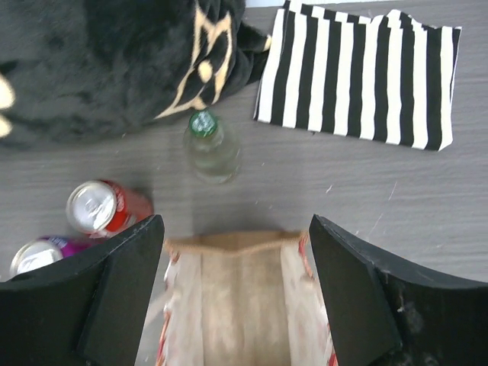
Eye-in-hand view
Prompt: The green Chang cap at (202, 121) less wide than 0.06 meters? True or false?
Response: True.

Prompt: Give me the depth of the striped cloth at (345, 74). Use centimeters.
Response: 45.6 centimeters.

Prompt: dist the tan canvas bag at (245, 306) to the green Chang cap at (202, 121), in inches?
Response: 10.4 inches.

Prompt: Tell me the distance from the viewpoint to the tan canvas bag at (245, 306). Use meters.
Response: 0.408 meters.

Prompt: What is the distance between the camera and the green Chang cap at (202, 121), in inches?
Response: 10.9 inches.

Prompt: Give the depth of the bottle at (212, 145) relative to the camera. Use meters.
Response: 0.299 meters.

